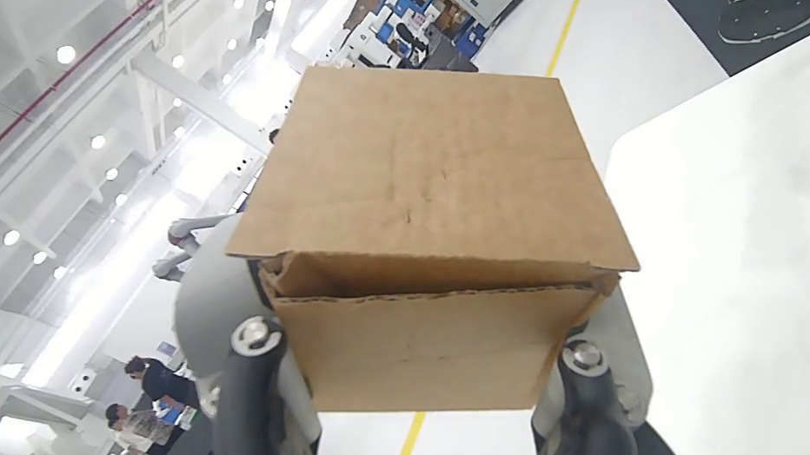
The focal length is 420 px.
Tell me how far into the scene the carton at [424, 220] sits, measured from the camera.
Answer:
~8.5 cm
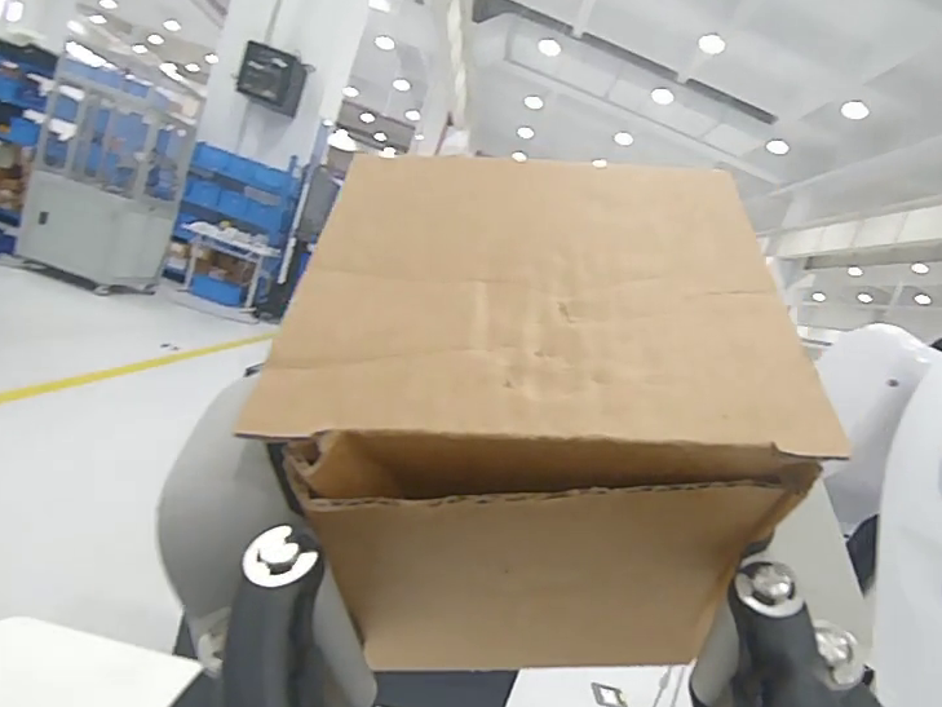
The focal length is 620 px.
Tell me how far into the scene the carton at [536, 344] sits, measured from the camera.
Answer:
~9.2 cm
